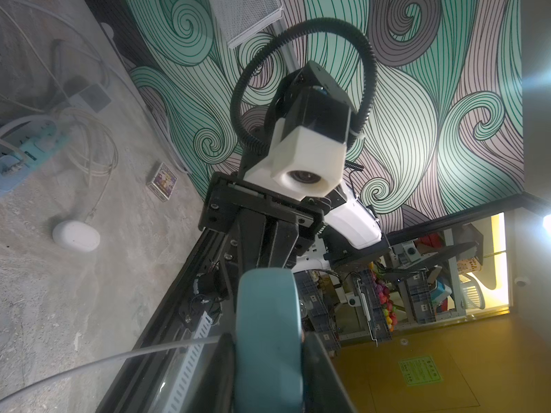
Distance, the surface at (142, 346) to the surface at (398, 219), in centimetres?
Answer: 79.7
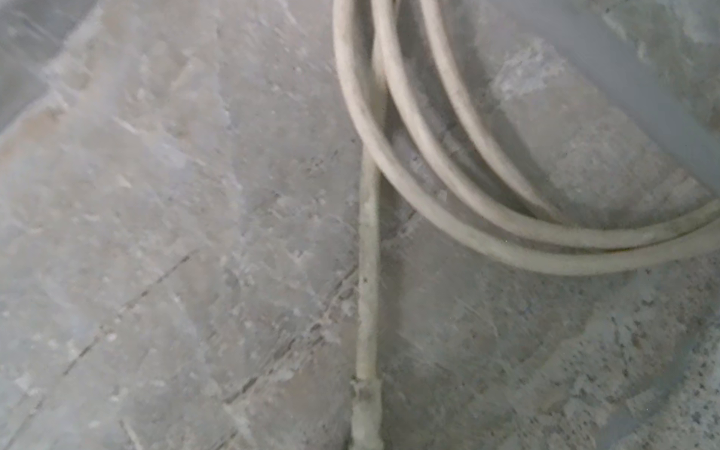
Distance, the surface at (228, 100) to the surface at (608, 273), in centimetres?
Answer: 8.9
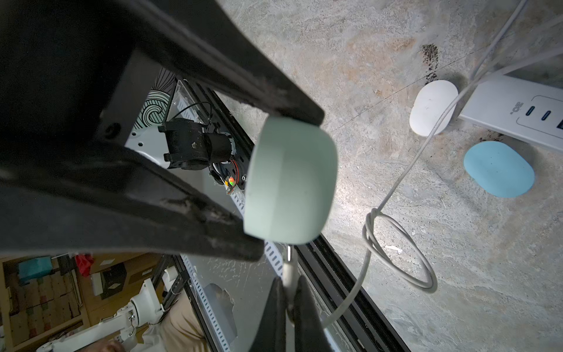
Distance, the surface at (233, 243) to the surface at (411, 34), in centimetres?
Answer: 32.1
